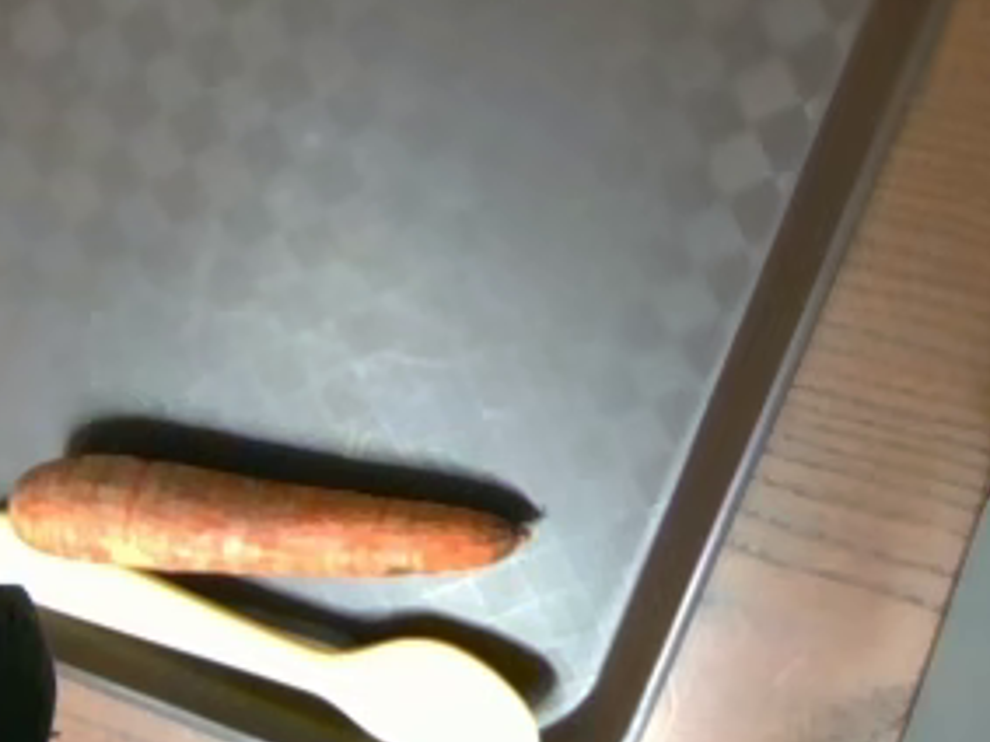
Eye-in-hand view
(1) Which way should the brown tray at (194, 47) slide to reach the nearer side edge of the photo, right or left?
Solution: left
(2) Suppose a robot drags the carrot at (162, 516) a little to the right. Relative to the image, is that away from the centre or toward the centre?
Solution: toward the centre
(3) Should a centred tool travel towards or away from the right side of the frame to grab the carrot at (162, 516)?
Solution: away from
